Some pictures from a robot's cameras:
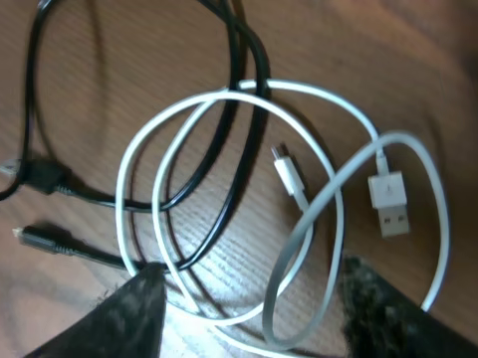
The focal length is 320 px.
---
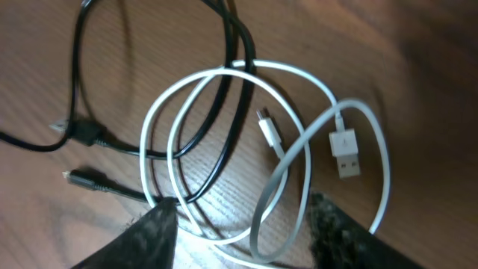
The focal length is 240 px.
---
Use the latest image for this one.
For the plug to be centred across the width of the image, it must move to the left.
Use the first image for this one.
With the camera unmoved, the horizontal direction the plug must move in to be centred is left.
